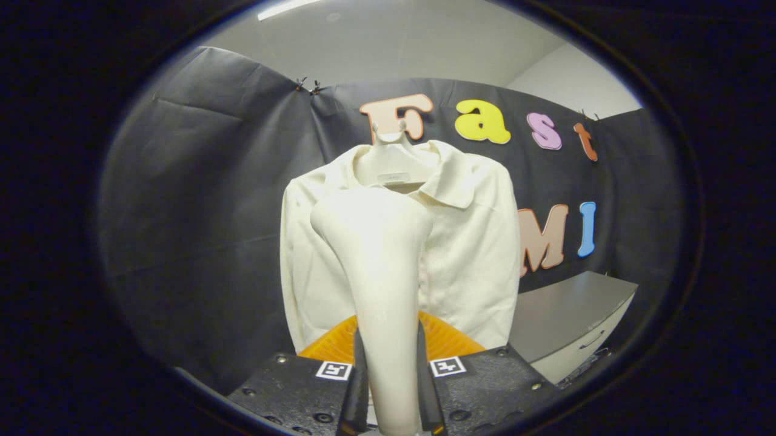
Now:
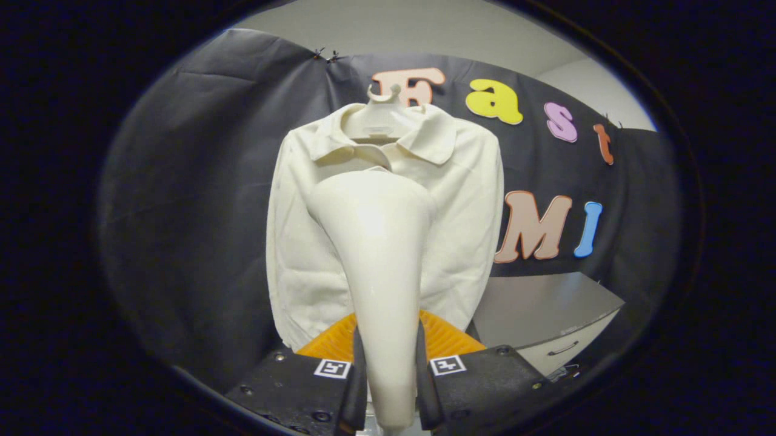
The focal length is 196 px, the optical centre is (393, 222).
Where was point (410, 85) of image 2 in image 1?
[399, 115]
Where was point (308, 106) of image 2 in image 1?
[299, 146]
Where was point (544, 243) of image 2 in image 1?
[549, 252]
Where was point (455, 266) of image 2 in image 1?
[491, 301]
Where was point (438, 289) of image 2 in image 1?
[478, 323]
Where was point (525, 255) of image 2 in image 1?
[533, 268]
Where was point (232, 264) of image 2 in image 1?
[247, 321]
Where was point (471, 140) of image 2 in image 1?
[487, 177]
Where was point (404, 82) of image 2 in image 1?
[392, 113]
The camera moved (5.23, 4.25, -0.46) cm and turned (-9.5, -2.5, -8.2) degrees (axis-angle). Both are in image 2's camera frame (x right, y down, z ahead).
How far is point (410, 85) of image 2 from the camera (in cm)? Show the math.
Same point in image 1: (399, 115)
Lens distortion: too large to triangulate
Depth: about 55.9 cm
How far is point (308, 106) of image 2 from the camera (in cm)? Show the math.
Same point in image 1: (299, 146)
Lens distortion: too large to triangulate
Depth: about 55.7 cm
